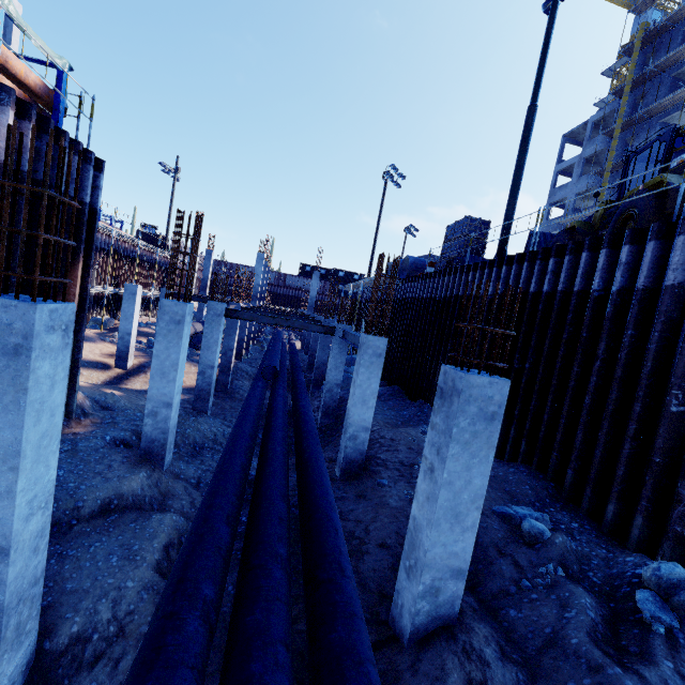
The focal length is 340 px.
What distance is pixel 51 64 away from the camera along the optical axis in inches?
310

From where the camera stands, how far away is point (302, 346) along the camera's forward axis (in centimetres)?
3369

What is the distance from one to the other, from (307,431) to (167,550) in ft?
12.8

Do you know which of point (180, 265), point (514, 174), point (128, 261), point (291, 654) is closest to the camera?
point (291, 654)

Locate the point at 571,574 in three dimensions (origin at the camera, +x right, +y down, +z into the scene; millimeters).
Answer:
(3448, 3496, 5168)

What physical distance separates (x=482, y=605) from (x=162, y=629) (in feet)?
13.9

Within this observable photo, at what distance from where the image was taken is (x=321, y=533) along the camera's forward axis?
5082 millimetres

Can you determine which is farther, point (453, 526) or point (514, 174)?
point (514, 174)

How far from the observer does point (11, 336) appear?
319 centimetres

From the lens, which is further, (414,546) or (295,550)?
(295,550)

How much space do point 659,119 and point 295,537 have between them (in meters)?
45.7

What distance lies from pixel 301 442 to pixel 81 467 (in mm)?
4790

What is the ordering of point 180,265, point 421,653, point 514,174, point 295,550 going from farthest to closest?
point 180,265 → point 514,174 → point 295,550 → point 421,653

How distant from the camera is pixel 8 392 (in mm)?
3236

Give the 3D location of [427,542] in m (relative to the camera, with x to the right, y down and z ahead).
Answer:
(1.04, 2.44, 4.18)

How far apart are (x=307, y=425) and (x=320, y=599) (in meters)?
5.68

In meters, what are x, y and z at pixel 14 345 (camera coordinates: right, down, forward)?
(-3.07, 0.03, 3.20)

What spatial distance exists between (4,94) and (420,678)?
34.6 ft

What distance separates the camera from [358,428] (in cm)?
913

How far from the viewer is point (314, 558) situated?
466 cm

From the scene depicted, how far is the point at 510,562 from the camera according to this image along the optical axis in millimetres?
5434

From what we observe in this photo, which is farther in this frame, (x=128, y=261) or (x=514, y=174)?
(x=128, y=261)

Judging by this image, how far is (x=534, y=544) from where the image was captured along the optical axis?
18.7ft
